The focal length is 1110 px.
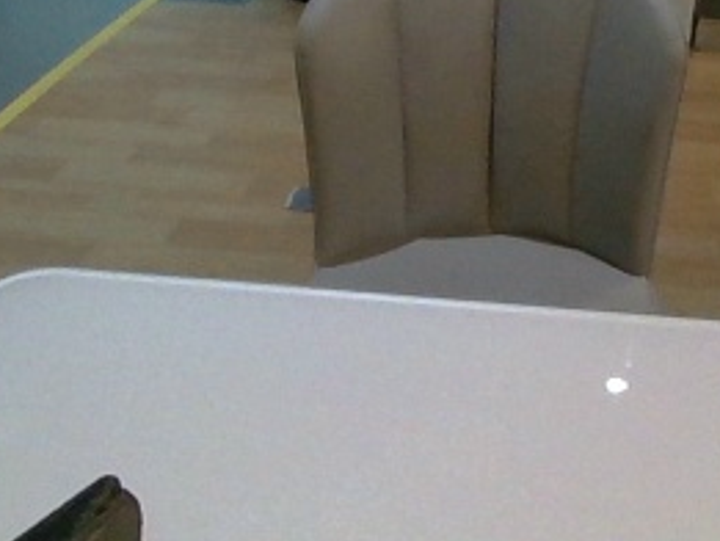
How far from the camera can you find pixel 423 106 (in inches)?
55.44

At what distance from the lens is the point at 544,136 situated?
139.4cm

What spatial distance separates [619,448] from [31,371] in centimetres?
39.2

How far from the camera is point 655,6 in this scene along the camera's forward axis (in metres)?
1.222

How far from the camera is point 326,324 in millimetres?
795

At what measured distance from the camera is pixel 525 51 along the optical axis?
1350mm

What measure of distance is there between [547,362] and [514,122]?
2.347 feet

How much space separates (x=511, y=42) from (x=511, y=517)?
859mm

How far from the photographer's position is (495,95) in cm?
140.3

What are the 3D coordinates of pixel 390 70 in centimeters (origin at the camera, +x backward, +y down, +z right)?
(-138.2, -24.8, 4.0)

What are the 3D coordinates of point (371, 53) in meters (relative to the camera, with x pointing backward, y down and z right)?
(-1.354, -0.263, 0.016)

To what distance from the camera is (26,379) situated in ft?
2.483

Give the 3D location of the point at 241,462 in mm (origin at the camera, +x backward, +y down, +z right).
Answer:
(-670, 115, -69)

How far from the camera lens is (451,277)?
140.4 centimetres

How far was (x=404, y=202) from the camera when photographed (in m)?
1.475

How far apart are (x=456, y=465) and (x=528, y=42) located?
0.808 metres
